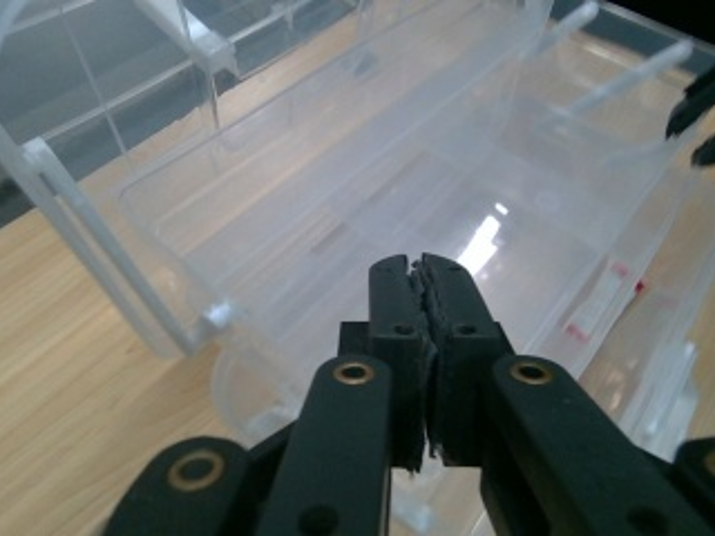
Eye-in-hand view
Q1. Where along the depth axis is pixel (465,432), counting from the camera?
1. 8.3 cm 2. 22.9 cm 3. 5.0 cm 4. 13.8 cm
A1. 1. 8.3 cm

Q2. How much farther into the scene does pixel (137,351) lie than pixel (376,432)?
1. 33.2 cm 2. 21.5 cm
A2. 1. 33.2 cm

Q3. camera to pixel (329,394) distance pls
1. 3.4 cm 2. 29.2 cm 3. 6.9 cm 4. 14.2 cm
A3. 3. 6.9 cm

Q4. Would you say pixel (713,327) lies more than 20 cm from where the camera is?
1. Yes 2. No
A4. 1. Yes

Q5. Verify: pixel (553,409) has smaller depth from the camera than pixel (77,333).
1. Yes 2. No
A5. 1. Yes

